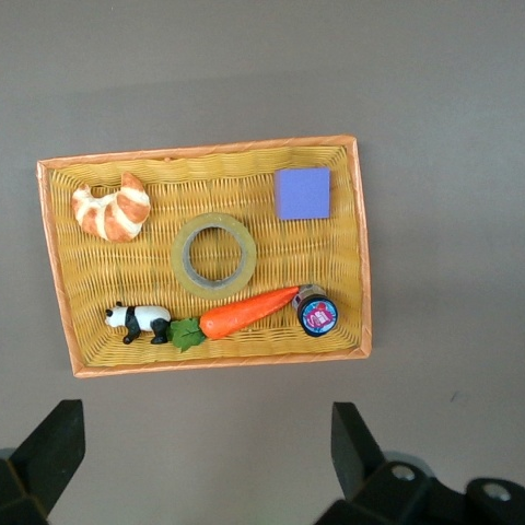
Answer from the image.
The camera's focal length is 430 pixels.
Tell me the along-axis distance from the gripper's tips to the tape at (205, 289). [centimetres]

Around 38.8 centimetres.

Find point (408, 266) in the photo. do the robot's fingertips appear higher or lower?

Lower.

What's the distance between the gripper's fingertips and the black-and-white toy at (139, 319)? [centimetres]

Around 42.8 centimetres.

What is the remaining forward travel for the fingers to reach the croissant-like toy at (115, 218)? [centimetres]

Around 38.2 centimetres.

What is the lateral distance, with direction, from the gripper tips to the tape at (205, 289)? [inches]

Left 1.1 inches.

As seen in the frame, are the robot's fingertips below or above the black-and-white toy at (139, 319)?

Below.

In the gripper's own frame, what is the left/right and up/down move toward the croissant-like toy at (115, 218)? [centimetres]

Left 14.1 centimetres, up 9.1 centimetres.

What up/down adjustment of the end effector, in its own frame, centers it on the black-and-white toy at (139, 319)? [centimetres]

Down 4.5 centimetres.

